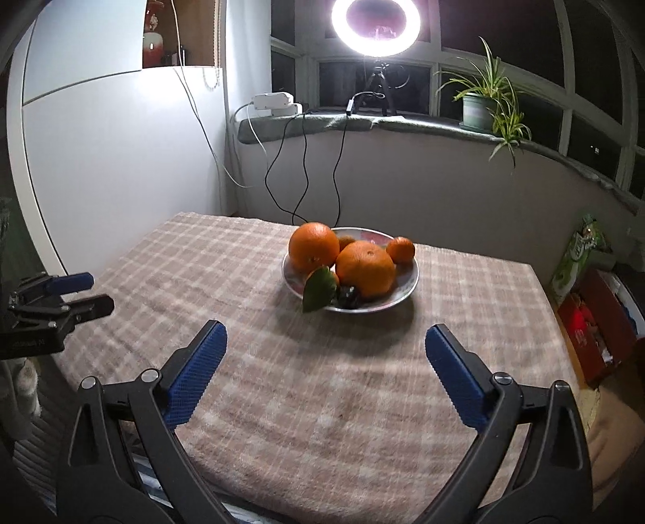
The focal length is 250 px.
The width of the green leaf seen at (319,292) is 3.3 cm.
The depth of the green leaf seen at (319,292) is 25.5 cm.
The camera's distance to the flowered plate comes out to 31.3 cm.
